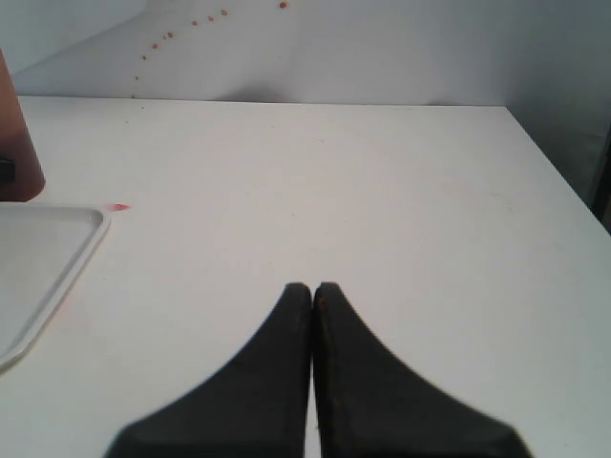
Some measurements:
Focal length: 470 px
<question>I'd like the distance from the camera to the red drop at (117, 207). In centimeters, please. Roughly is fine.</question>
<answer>47 centimeters</answer>
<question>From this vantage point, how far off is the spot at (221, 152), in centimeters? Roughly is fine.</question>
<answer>58 centimeters</answer>
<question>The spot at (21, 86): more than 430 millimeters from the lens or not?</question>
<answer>yes</answer>
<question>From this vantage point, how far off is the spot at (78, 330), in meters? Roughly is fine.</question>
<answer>0.34 meters</answer>
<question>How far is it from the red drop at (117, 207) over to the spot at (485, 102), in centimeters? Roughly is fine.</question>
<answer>55 centimeters</answer>
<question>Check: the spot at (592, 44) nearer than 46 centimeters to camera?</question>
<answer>no</answer>
